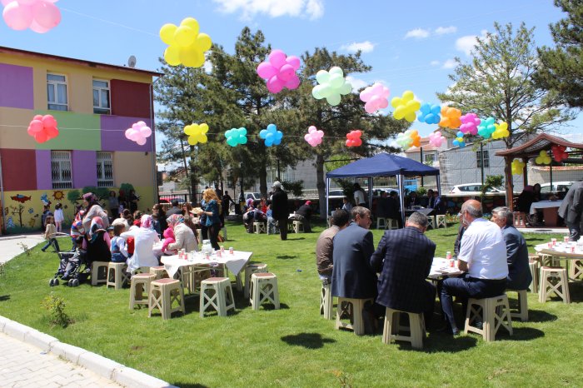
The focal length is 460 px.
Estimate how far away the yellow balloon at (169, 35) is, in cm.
690.2
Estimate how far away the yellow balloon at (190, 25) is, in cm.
697.7
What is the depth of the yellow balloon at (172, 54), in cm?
711.3
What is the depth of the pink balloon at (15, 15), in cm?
464.8
